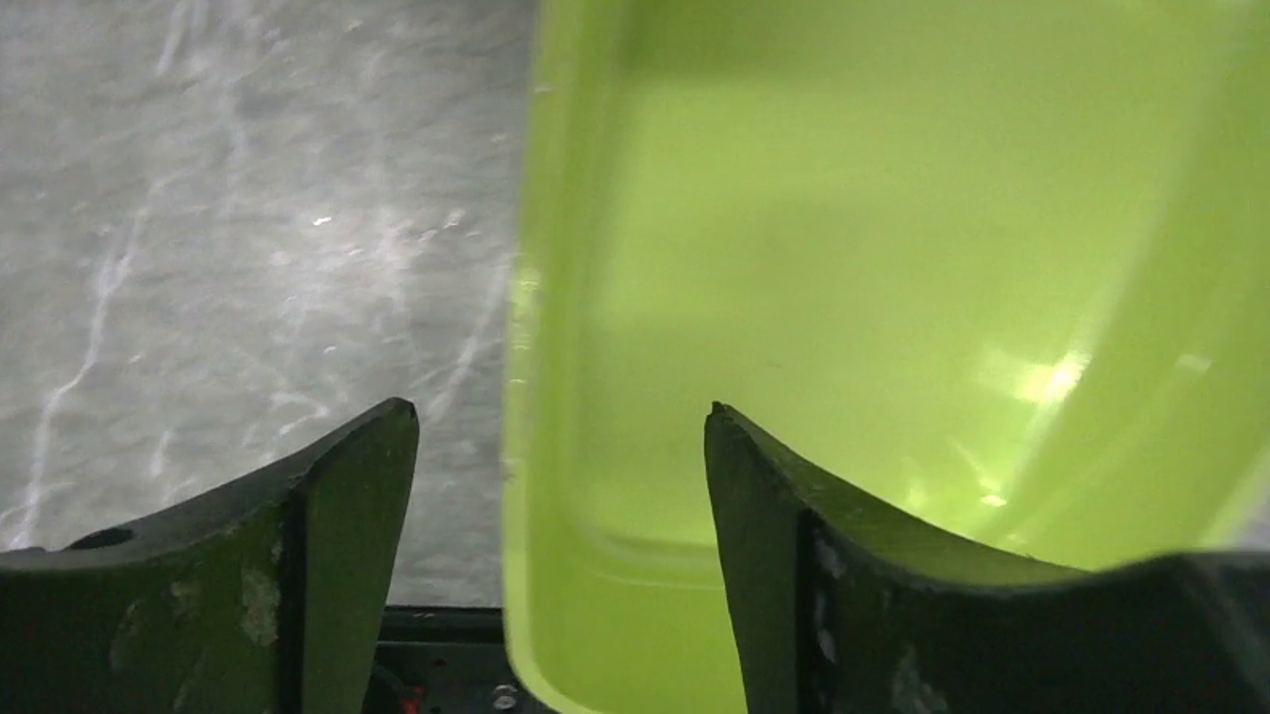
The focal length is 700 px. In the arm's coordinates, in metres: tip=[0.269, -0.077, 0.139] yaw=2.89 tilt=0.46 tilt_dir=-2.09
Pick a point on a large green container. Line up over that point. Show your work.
Large green container: pixel (897, 200)
Going straight down, the gripper lands at: (528, 234)
Gap right in the picture ≈ 0.146 m
Gap up in the picture ≈ 0.011 m
Picture right, in the arm's axes = (cos(yaw), sin(yaw)) = (cos(2.89), sin(2.89)) = (-0.969, 0.249)
Picture up, in the arm's axes = (-sin(yaw), cos(yaw)) = (-0.249, -0.969)
Move = gap right × picture right + gap up × picture up = 0.146 × (-0.969, 0.249) + 0.011 × (-0.249, -0.969) = (-0.144, 0.026) m
New position = tip + move = (0.269, -0.077) + (-0.144, 0.026) = (0.125, -0.051) m
Distance to move = √((-0.144)² + 0.026²) = 0.146 m
Lined up before the move (within 0.02 m)? 0.146 ≥ 0.02, so no
